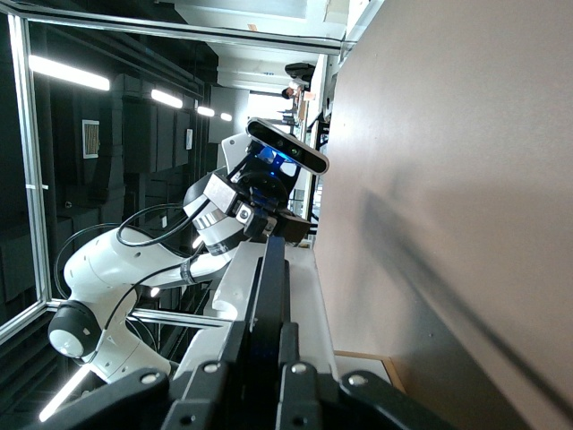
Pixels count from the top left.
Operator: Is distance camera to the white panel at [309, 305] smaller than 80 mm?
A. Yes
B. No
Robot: B
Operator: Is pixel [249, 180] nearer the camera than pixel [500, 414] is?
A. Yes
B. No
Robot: B
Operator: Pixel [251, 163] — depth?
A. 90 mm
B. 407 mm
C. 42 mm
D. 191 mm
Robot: B
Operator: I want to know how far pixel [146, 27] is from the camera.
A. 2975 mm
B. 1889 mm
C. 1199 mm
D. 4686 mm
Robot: C
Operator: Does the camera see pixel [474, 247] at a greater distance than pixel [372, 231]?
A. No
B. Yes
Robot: A
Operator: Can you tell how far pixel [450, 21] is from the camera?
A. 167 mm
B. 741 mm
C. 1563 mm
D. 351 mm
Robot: D
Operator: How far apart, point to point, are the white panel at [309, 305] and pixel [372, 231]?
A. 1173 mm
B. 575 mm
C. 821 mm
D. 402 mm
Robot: D
